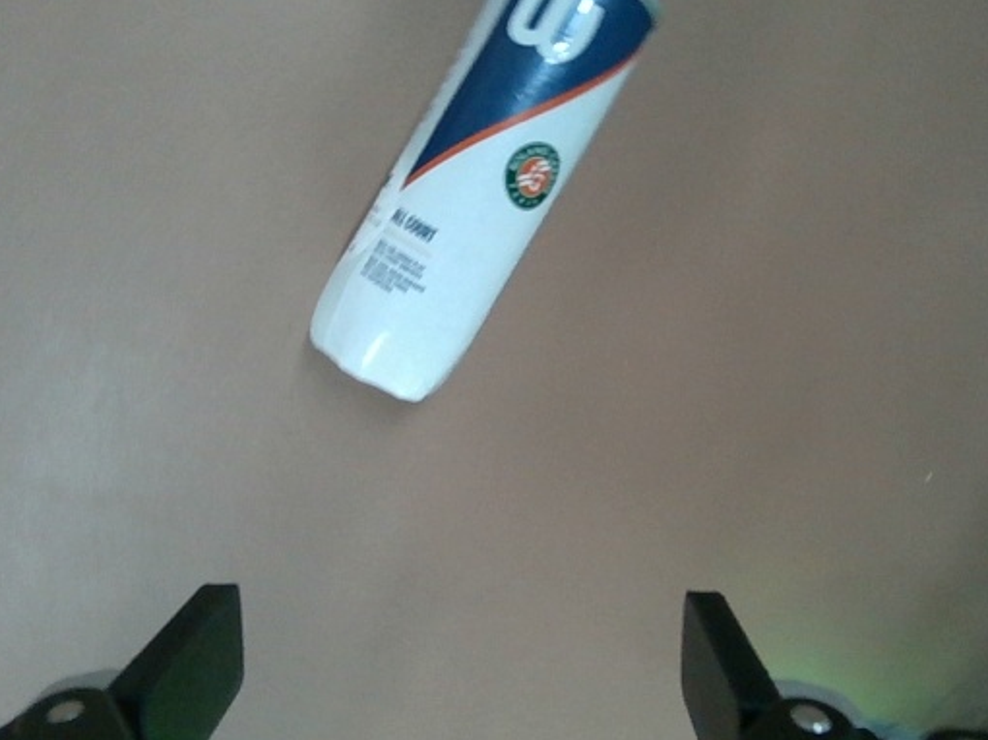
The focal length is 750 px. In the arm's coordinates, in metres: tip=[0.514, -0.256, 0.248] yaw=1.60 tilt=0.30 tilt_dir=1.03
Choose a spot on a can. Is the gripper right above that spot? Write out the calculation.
Can: pixel (562, 28)
Where the gripper would land: (380, 388)
Offset right in the picture ≈ 0.083 m
Offset up in the picture ≈ 0.153 m
Picture right, in the arm's axes = (cos(yaw), sin(yaw)) = (cos(1.60), sin(1.60)) = (-0.029, 1.000)
Picture up, in the arm's axes = (-sin(yaw), cos(yaw)) = (-1.000, -0.029)
Move = offset right · picture right + offset up · picture up = 0.083 · (-0.029, 1.000) + 0.153 · (-1.000, -0.029) = (-0.155, 0.079) m
Target = tip + move = (0.514, -0.256) + (-0.155, 0.079) = (0.359, -0.177) m
Distance to move = √((-0.155)² + 0.079²) = 0.174 m
Lined up (within 0.02 m)? 0.174 ≥ 0.02, so no
